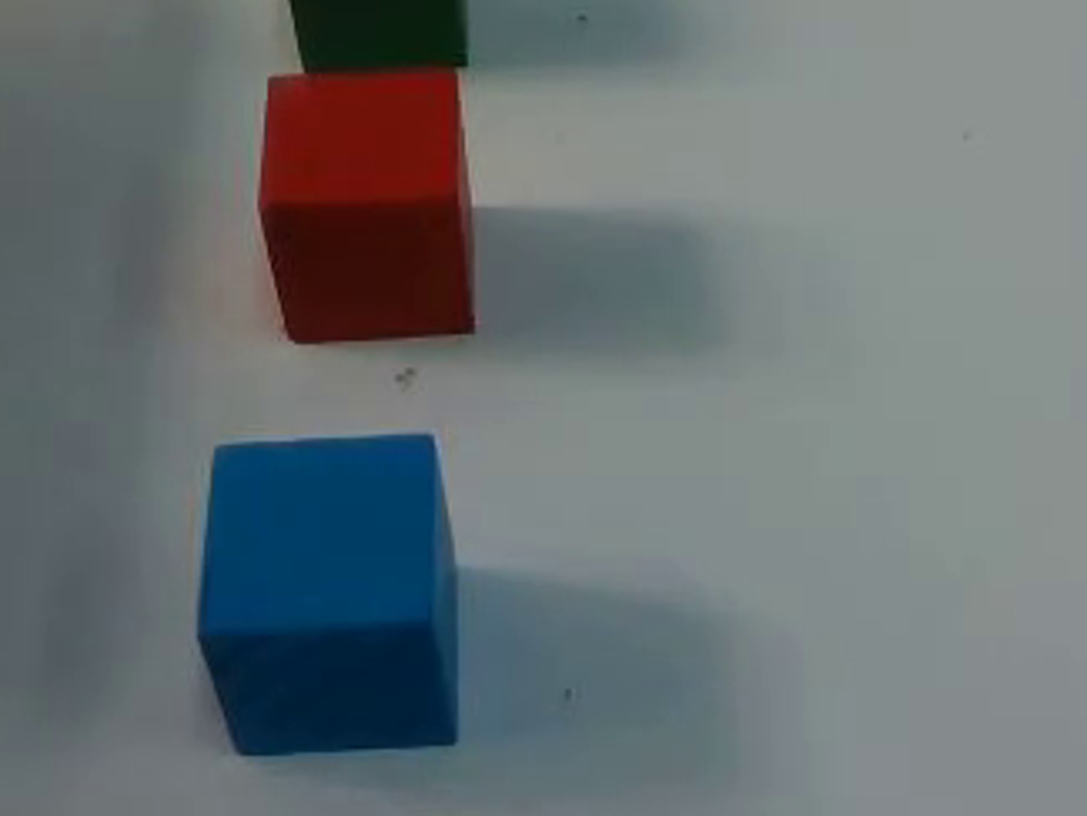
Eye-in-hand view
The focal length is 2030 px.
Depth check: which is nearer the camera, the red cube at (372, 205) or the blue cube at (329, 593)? the blue cube
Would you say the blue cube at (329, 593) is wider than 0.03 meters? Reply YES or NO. YES
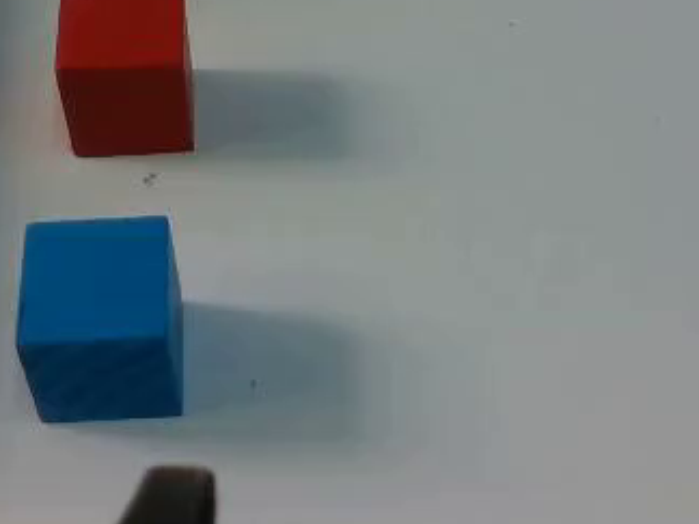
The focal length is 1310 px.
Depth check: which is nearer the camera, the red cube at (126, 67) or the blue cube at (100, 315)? the blue cube
